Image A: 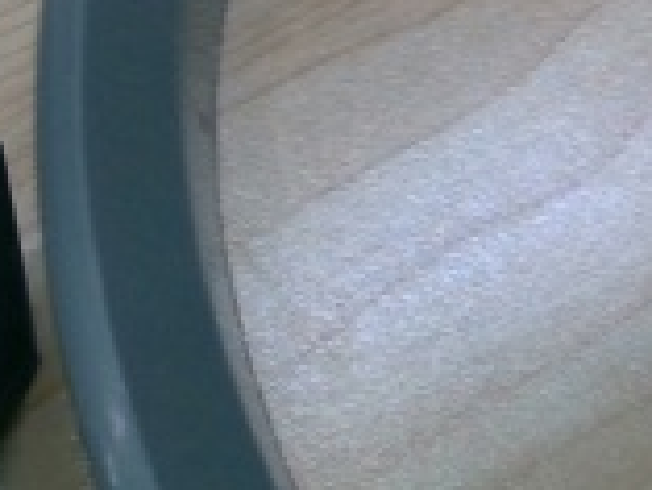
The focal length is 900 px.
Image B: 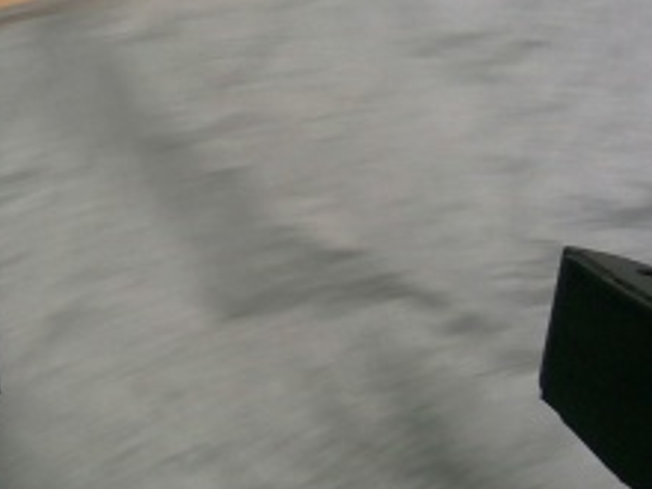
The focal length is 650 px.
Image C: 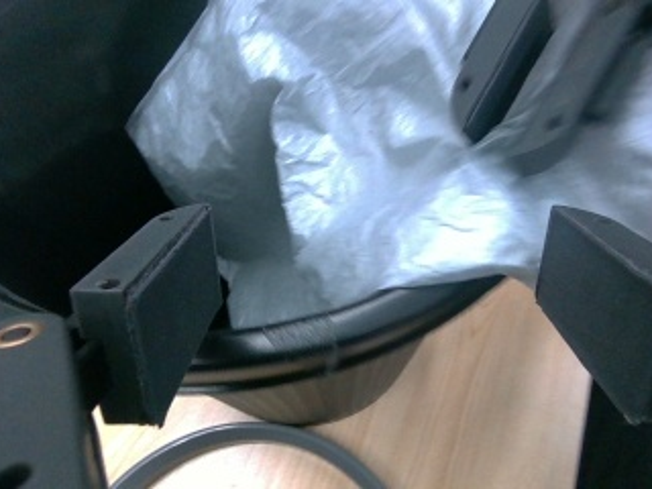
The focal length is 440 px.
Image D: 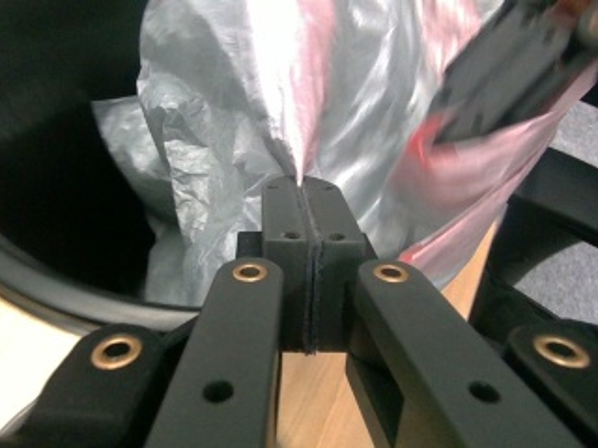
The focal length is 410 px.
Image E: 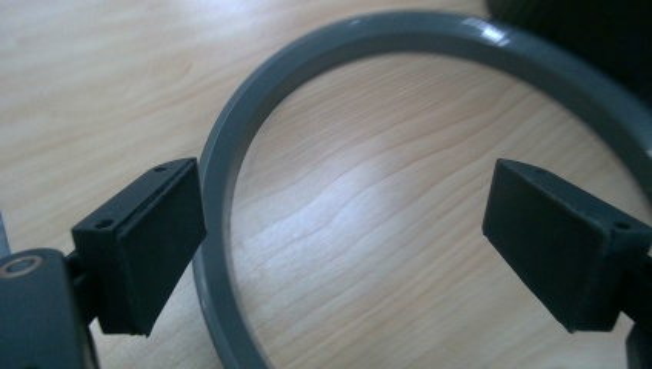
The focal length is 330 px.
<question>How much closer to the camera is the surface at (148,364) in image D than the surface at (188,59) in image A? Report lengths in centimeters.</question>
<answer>2.9 centimeters</answer>
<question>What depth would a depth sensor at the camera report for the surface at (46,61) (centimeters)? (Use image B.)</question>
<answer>19.0 centimeters</answer>
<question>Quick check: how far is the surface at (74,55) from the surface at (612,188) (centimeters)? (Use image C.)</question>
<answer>23.9 centimeters</answer>
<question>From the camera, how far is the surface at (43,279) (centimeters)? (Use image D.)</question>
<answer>11.2 centimeters</answer>
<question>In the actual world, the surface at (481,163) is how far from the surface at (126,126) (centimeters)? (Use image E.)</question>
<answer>19.5 centimeters</answer>
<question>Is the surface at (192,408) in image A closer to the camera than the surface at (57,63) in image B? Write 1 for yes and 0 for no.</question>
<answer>1</answer>
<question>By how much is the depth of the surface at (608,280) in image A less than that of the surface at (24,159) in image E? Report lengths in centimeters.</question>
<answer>6.8 centimeters</answer>
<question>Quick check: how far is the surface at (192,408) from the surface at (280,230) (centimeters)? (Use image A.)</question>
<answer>3.5 centimeters</answer>
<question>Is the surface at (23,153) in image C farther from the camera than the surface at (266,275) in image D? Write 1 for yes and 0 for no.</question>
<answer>1</answer>
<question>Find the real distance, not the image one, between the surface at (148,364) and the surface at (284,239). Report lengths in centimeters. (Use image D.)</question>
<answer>4.1 centimeters</answer>
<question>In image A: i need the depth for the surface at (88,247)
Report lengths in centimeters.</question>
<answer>7.0 centimeters</answer>
